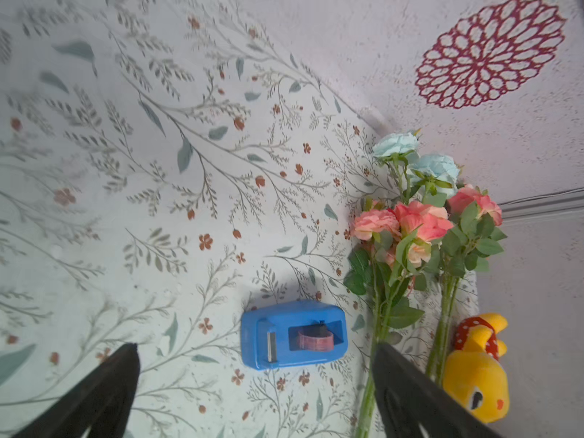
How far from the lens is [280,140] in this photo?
0.33 metres

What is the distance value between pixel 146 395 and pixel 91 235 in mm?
132

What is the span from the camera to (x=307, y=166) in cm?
35.8

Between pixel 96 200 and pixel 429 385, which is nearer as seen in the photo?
pixel 429 385

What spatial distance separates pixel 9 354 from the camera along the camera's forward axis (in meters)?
0.14

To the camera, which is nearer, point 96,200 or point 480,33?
point 96,200

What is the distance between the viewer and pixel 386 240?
1.217ft

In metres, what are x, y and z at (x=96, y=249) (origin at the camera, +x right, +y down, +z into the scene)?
(-0.162, 0.024, 0.184)

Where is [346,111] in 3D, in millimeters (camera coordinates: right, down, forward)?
(94, -182, 454)

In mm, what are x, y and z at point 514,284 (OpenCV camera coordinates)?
(549, 152, 690)

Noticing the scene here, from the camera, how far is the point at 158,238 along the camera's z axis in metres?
0.21

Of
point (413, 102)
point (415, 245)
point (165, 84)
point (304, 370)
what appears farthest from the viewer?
point (413, 102)

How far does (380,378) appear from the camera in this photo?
0.305 feet

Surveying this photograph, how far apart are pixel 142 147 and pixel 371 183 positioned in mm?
375

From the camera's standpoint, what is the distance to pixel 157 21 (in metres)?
0.25

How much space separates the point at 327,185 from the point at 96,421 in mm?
347

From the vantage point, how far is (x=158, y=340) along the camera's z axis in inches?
7.96

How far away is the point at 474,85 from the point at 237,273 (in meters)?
0.49

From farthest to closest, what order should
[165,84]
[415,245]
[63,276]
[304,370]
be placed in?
[415,245], [304,370], [165,84], [63,276]

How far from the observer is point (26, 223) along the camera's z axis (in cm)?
15.9

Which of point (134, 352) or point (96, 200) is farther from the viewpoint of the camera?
point (96, 200)

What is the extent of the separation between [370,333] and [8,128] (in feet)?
1.48

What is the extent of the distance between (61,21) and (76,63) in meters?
0.04
